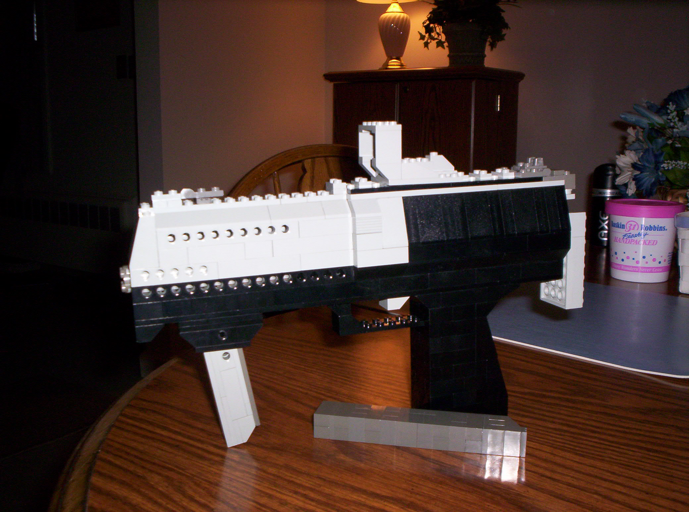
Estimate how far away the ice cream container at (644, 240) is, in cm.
96.0
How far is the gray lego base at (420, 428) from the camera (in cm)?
44.9
